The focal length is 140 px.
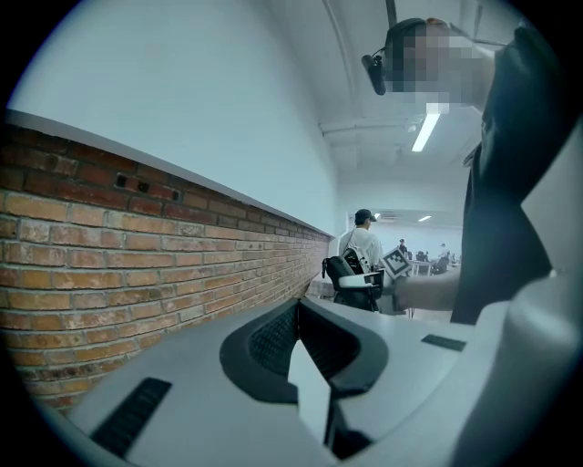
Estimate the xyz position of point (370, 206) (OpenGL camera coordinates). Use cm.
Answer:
(171.7, 59.0, -284.9)

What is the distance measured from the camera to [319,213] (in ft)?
5.380

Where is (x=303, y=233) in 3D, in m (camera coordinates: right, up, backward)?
(0.113, -0.014, -1.583)

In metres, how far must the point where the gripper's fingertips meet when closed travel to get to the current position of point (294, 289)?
1.417

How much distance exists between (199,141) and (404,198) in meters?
3.558

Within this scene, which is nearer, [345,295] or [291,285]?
[345,295]

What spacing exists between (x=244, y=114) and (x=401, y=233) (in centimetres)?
546.7

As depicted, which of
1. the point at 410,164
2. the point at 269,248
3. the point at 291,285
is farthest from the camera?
the point at 410,164

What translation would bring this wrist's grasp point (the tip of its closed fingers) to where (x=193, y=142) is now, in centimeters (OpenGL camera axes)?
(-31.2, 32.7, -20.9)

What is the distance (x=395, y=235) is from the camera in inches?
166.38

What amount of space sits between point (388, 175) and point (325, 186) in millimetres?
2018

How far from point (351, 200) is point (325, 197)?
1.404 meters

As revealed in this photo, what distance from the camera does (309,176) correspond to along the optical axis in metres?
1.270

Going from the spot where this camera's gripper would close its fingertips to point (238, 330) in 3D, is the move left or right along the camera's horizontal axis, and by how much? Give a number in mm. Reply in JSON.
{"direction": "left", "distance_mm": 38}

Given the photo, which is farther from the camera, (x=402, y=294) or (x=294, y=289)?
(x=294, y=289)

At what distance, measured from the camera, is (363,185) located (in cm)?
293.6

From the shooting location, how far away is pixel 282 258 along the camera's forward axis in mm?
1154

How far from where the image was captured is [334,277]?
1.131ft

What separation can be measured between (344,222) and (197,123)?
10.394 ft

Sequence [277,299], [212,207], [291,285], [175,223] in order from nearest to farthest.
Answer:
[175,223] < [212,207] < [277,299] < [291,285]

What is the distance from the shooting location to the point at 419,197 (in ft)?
7.891

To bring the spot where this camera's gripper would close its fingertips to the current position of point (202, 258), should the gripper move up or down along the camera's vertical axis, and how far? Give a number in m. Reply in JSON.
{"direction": "down", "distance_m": 0.056}

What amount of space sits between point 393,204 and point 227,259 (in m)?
3.323

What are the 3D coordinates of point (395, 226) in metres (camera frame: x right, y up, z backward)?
(3.614, 0.216, -4.251)

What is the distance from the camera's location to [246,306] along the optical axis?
75.9 centimetres

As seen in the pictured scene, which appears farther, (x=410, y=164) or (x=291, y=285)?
(x=410, y=164)

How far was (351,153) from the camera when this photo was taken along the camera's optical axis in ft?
8.218
